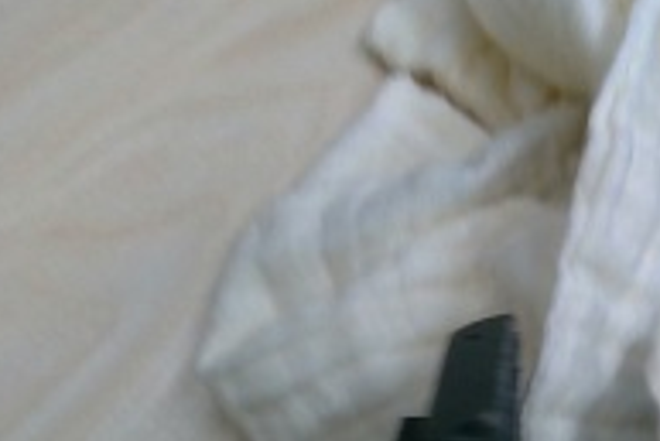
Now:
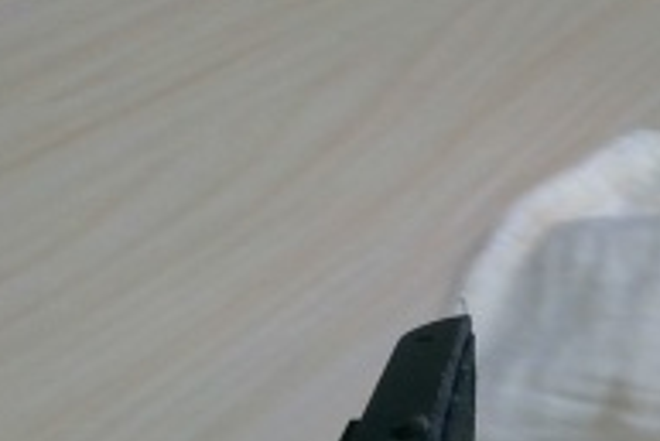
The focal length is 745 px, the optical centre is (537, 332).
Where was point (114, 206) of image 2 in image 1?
out of view
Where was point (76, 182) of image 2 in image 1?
out of view
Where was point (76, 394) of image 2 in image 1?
out of view
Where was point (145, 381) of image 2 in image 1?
out of view
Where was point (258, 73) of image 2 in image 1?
out of view
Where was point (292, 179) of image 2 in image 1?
out of view
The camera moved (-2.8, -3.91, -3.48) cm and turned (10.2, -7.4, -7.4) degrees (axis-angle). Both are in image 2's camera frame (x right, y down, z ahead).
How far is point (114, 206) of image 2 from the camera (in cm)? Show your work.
Match in image 1: out of view, so can't triangulate
Depth ≈ 22.9 cm
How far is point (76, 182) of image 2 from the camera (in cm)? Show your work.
Match in image 1: out of view, so can't triangulate
Depth ≈ 23.1 cm
